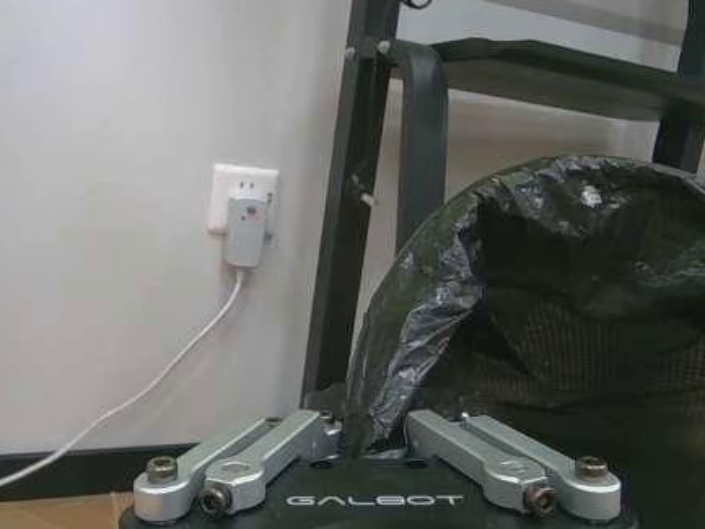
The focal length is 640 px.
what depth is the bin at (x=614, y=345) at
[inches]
10.5 inches
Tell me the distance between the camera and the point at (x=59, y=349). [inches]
29.6 inches
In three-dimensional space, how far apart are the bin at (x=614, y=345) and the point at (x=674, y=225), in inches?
2.2 inches
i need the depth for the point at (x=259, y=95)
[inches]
30.6 inches
